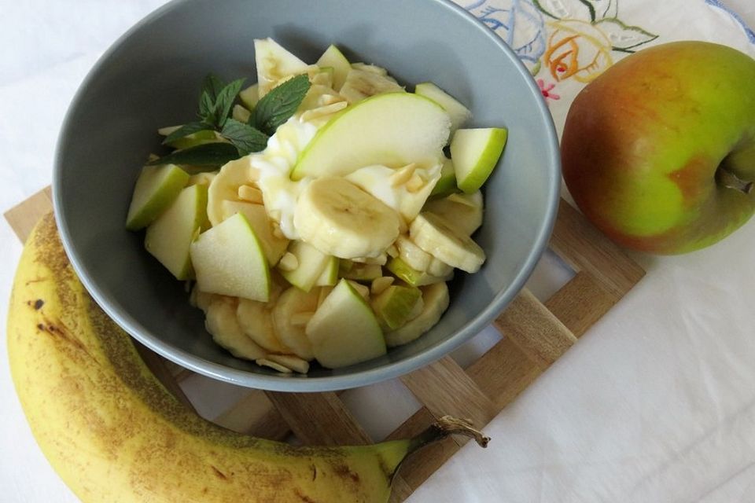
The round banana slice located at (344,219) sits 25.5 centimetres from the camera.
The fruit salad has a depth from the camera of 25.3 centimetres.
The distance separating the round banana slice located at (344,219) and the mint leaf located at (200,156) is roughly 6.2 centimetres.
The mint leaf located at (200,156) lies at roughly 28.6 centimetres from the camera.
The distance from the fruit salad located at (318,208) to pixel (382,181) is 2.5 centimetres.
The depth at the apple slice located at (377,137) is 27.3 centimetres.
